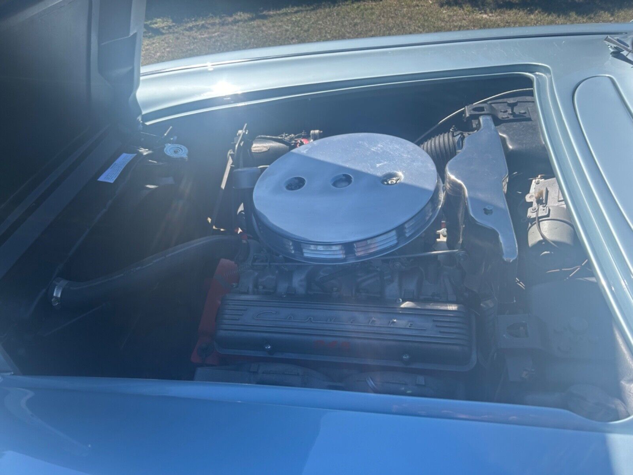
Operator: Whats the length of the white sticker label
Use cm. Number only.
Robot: 9
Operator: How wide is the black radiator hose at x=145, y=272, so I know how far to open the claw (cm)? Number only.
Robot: 5
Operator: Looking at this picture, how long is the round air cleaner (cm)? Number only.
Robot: 37
